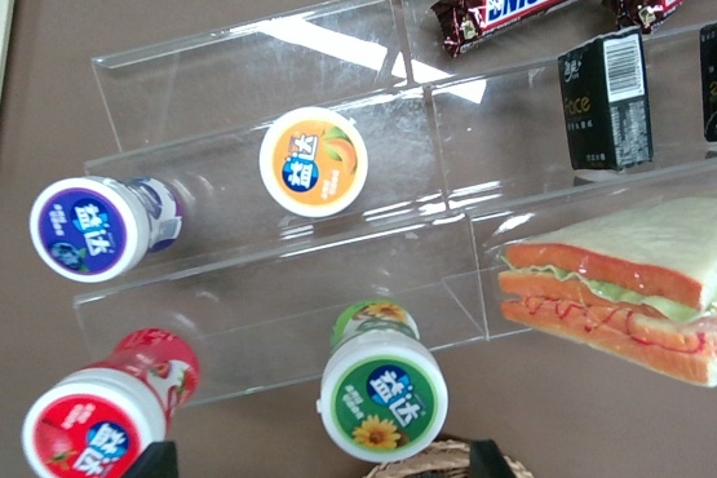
**Question:** Which way, and how far, should the hand shift sideways to be centered on the small black packet at pixel (x=602, y=74) (centimetres)? Tell me briefly.
**Answer:** For the small black packet at pixel (x=602, y=74): 14.4 centimetres right.

**Question:** The small black packet at pixel (x=602, y=74): how far in front of the fingers, along the direction the hand points (centimetres)? Tell me briefly.
**Answer:** About 13.9 centimetres.

**Question:** Up or down from the gripper's aim in the wrist cam: how far to the sandwich at pixel (x=656, y=283) (centimetres)? Tell me briefly.
**Answer:** Offset is 4.4 centimetres up.

**Question:** left or right for the sandwich at pixel (x=656, y=283)
Tell me briefly.
**Answer:** Hmm, right.

**Question:** How far into the scene is the sandwich at pixel (x=656, y=283), counting from the camera (centimetres)? Tell me briefly.
**Answer:** I'd say 19.5 centimetres.

**Question:** need the TCP aimed at the small black packet at pixel (x=602, y=74), camera frame up or down? Tell me briefly.
**Answer:** It's up.

